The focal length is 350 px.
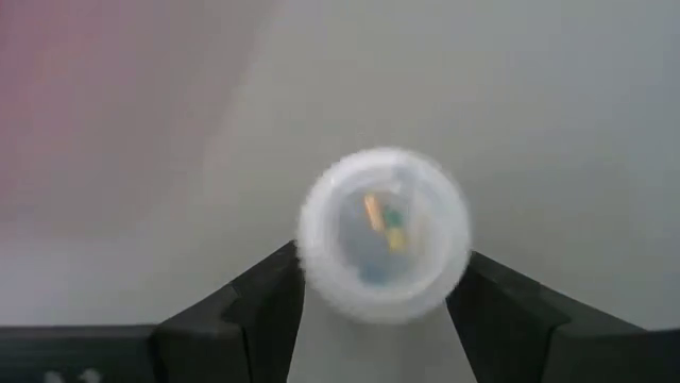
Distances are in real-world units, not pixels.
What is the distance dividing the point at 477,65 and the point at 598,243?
0.084 meters

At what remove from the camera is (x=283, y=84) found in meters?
0.129

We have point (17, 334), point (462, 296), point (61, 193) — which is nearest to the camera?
point (17, 334)

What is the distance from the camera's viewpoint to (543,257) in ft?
0.424

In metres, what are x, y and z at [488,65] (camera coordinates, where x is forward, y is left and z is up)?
(0.137, -0.058, 0.052)

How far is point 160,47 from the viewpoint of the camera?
126mm

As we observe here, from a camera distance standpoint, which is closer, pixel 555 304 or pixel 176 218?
pixel 555 304

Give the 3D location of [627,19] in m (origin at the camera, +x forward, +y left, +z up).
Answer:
(0.145, -0.121, 0.074)

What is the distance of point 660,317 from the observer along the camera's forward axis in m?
0.130

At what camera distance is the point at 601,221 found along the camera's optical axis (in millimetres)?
133

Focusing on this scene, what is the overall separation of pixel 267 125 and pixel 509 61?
10.0 centimetres

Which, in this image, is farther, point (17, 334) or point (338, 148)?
point (338, 148)

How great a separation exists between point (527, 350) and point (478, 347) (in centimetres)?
2.0

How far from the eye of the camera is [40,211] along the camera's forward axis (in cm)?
11.6

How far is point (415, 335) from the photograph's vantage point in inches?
4.80

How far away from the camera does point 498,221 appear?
129mm

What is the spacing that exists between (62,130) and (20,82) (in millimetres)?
23
